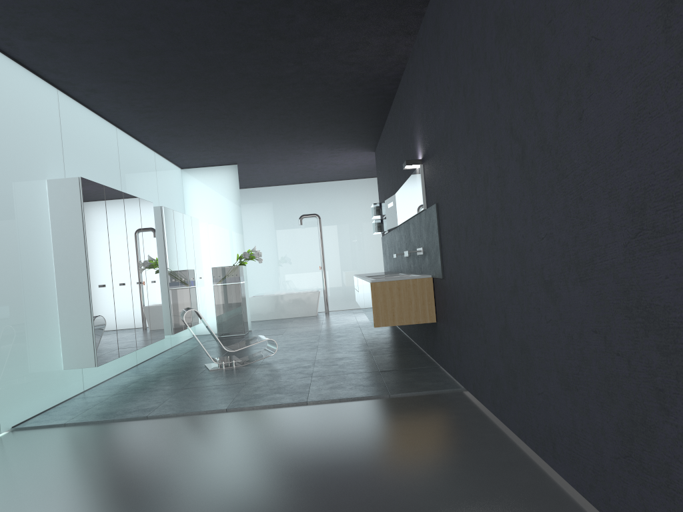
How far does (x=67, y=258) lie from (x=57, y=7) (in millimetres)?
2804

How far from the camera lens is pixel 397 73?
792cm

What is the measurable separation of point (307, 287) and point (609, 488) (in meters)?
14.7

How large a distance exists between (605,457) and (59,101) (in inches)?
286

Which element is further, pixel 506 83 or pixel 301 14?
pixel 301 14

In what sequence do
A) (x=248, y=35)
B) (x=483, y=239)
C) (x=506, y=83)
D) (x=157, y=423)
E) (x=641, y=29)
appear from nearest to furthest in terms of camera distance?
(x=641, y=29) → (x=506, y=83) → (x=483, y=239) → (x=157, y=423) → (x=248, y=35)

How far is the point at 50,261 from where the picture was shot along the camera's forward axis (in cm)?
677

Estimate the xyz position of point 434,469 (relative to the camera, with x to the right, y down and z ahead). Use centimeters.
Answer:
(57, 124, 365)

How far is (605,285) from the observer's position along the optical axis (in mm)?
2550

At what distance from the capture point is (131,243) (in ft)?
27.5

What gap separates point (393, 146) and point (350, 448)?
654cm

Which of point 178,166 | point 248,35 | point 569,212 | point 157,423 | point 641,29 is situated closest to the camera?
point 641,29

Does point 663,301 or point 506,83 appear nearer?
point 663,301

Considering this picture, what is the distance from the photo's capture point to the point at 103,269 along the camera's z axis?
286 inches

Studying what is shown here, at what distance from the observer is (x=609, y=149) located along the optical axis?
2.41 m

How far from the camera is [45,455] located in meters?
4.72

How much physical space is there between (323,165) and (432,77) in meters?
8.61

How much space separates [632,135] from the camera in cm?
222

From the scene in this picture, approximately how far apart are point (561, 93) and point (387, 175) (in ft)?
27.4

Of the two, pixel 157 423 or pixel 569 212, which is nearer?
pixel 569 212

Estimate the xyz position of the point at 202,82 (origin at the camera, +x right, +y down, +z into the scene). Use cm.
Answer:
(-178, -240, 759)

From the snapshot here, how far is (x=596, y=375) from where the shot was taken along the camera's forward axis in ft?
8.91

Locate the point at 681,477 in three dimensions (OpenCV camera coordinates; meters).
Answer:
(1.20, 0.74, 2.09)
